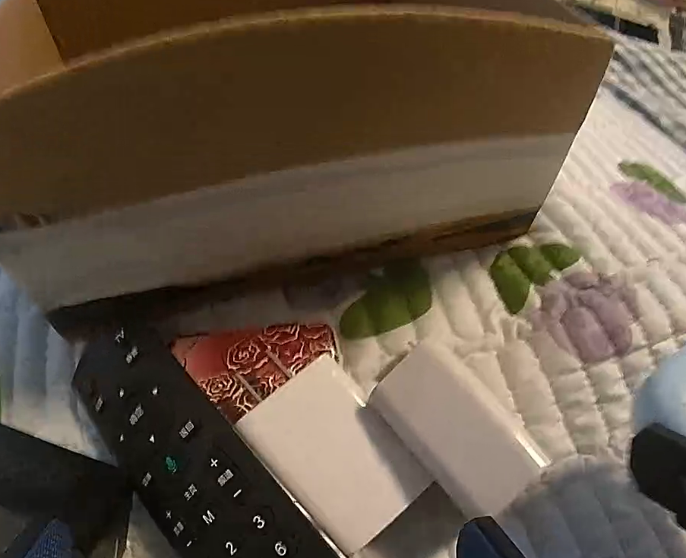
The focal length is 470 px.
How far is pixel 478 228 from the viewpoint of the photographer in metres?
0.19

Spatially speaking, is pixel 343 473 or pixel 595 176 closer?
pixel 343 473

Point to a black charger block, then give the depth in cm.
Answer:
(17, 505), 8.8 cm

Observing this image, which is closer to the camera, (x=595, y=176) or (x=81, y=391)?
(x=81, y=391)

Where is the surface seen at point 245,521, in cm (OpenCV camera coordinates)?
(-2.4, 6.2, 10.6)

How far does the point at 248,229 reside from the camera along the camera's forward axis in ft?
0.46

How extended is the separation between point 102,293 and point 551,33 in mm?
165

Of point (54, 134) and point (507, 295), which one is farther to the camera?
point (507, 295)

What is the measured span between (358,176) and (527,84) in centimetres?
6.3

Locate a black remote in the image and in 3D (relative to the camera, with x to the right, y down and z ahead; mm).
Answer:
(237,520), at (-26, 62, 107)

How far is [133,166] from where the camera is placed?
0.11m

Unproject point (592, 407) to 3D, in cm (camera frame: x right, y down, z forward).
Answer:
(9.2, 4.0, 14.8)

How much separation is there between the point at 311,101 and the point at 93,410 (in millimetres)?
113

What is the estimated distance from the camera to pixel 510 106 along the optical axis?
0.448 ft

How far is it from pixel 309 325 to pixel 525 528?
0.342 feet

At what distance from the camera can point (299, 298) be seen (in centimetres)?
18.2

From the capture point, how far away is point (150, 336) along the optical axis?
13.7 centimetres

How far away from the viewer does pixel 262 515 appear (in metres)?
0.11

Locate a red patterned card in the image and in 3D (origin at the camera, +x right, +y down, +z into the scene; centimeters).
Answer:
(267,360), at (-2.6, 2.8, 16.0)

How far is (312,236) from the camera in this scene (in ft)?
0.51
